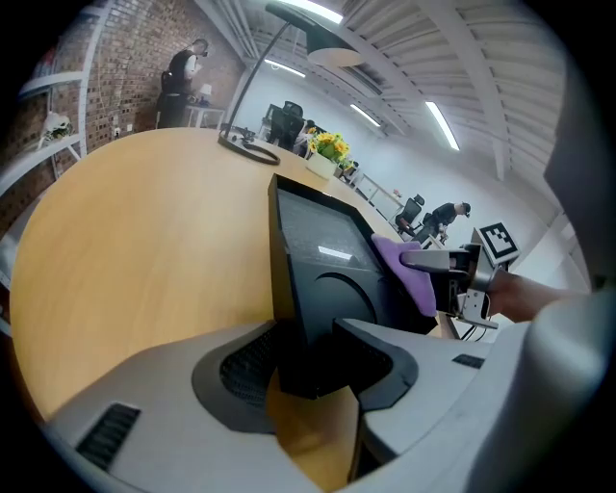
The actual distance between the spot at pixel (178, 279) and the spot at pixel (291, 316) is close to 10 cm.
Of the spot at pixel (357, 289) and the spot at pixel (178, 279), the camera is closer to the spot at pixel (178, 279).
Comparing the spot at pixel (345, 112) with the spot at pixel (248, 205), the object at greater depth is the spot at pixel (345, 112).
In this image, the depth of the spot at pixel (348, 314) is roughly 13 cm.
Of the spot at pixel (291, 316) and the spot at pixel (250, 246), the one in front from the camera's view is the spot at pixel (291, 316).
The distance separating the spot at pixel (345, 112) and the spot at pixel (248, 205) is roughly 564 cm.
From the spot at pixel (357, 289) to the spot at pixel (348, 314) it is 3 cm.
